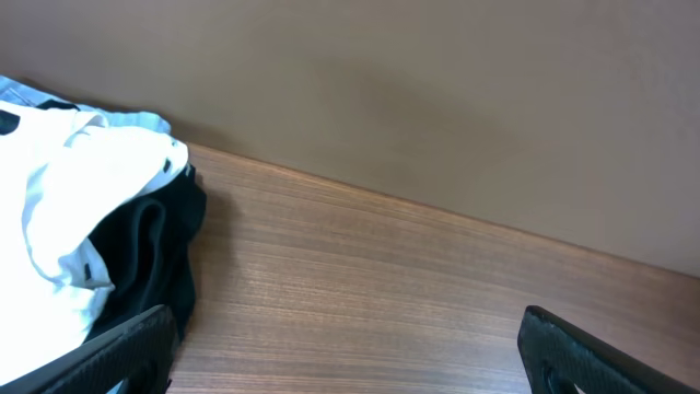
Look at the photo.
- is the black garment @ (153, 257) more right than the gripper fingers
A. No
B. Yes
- A
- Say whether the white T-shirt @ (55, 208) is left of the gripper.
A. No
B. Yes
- B
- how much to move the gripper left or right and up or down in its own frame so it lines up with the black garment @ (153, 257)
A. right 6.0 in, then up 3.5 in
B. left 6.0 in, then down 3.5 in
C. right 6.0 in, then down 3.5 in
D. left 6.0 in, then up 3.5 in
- B
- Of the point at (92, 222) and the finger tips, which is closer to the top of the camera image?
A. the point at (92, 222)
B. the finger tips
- A
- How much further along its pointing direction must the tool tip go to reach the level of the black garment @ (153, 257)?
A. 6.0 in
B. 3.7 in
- A
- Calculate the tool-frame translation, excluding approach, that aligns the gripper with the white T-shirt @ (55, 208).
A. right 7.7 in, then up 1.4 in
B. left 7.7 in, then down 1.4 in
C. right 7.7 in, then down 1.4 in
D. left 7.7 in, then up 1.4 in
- B
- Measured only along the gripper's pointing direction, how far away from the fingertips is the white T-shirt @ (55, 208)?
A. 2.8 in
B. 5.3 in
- B
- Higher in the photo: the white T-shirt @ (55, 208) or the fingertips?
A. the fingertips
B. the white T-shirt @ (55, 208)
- B
